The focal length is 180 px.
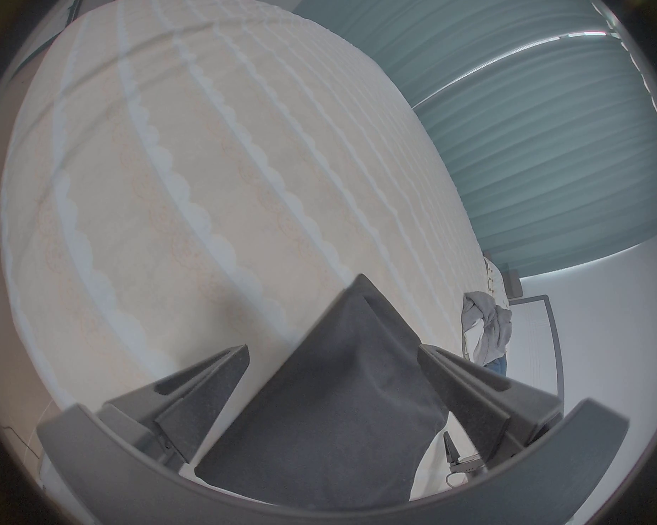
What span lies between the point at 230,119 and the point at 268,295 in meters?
0.168

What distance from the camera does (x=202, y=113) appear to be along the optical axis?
0.117m

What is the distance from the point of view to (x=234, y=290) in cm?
11.5

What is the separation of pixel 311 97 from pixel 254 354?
329 mm

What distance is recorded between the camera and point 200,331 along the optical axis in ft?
0.312

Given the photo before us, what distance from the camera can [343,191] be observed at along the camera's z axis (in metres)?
0.209

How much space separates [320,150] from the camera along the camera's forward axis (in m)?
0.200

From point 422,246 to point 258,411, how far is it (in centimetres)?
34.3

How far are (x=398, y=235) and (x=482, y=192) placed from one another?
4.768ft

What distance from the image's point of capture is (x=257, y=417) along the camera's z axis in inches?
3.64

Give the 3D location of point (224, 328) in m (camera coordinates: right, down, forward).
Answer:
(-0.067, 0.043, 0.105)

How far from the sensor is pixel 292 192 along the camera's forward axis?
0.164 m

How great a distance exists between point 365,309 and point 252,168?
0.531 ft

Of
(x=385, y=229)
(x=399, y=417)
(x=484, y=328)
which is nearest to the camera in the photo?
(x=399, y=417)

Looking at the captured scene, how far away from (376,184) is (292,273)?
0.200 meters

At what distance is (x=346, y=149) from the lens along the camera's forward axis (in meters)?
0.235

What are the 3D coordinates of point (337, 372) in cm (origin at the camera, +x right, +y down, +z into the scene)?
(0.7, 8.8, 13.3)

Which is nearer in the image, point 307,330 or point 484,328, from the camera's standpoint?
point 307,330

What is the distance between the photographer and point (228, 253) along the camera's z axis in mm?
118

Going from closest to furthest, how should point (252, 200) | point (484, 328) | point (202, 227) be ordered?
point (202, 227)
point (252, 200)
point (484, 328)

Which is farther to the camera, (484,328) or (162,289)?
(484,328)

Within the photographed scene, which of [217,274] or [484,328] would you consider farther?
[484,328]

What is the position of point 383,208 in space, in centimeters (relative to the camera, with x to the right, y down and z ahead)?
(8.0, -7.9, 25.6)
